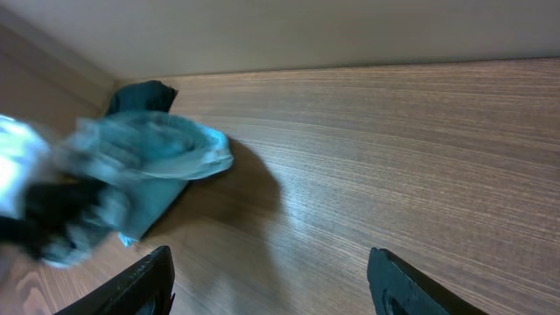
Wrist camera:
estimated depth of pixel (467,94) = 31 cm.
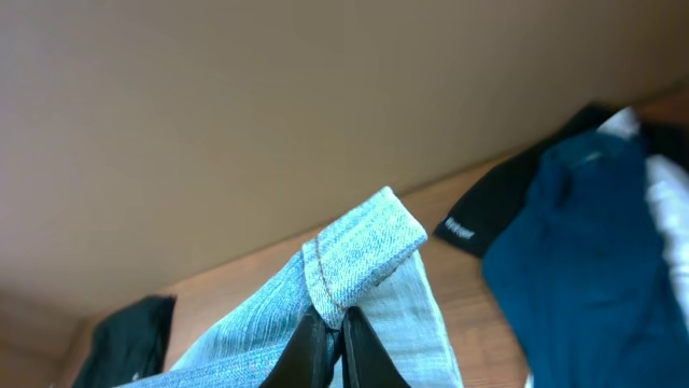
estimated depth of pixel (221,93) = 50 cm.
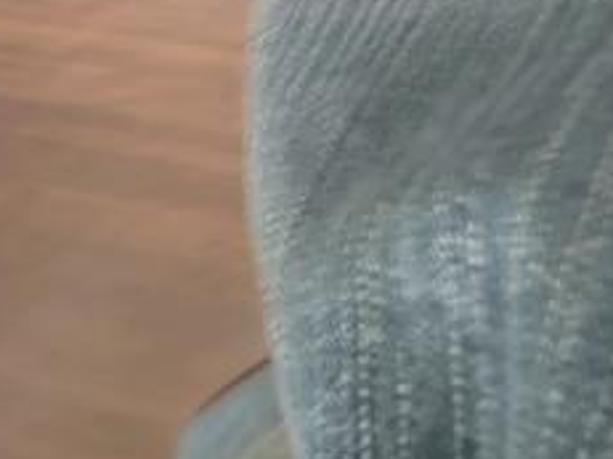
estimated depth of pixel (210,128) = 15 cm.
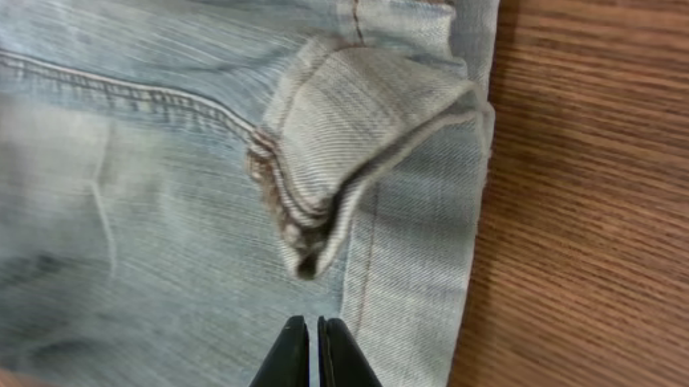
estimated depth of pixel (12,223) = 21 cm.
